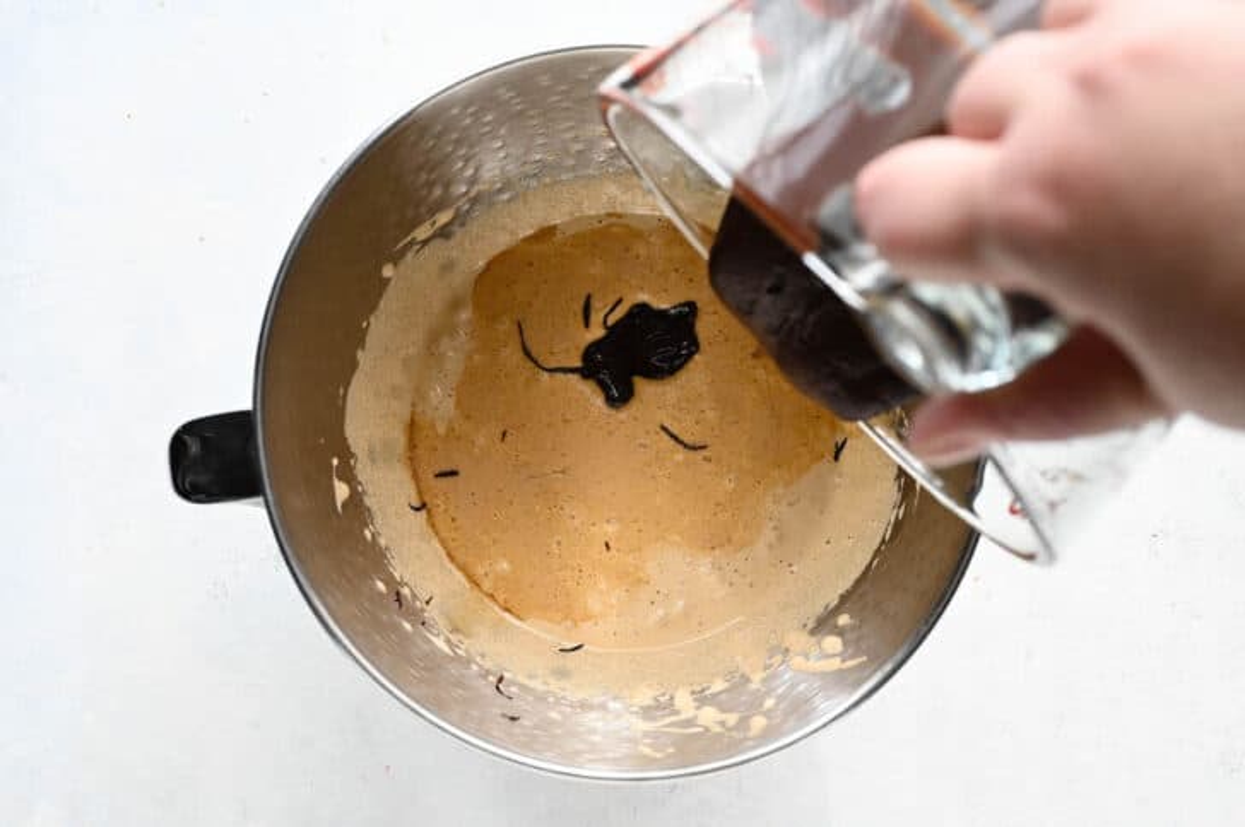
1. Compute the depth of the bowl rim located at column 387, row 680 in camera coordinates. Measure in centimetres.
~47.6 centimetres
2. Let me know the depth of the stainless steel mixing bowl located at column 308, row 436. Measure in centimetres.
~51.2 centimetres
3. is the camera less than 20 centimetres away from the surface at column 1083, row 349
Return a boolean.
false
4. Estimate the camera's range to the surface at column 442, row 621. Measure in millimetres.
~561 millimetres
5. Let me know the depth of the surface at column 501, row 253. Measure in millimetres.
~595 millimetres
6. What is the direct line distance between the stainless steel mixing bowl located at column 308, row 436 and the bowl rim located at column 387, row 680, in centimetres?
~8.5 centimetres
